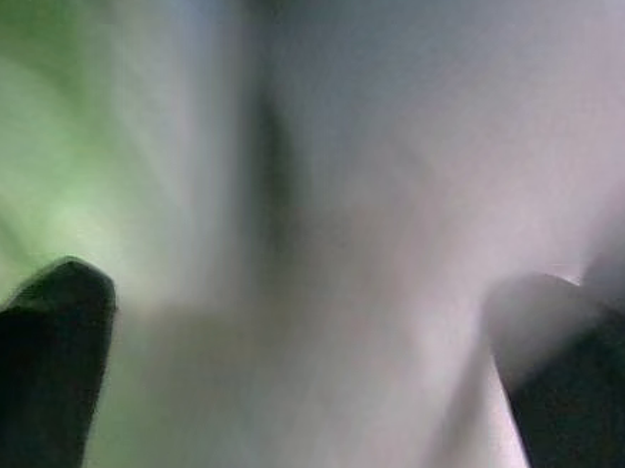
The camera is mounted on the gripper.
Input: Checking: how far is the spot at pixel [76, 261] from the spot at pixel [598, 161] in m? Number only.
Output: 0.087
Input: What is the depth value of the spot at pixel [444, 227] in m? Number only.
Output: 0.106
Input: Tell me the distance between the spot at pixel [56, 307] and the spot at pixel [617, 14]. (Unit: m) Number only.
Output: 0.088
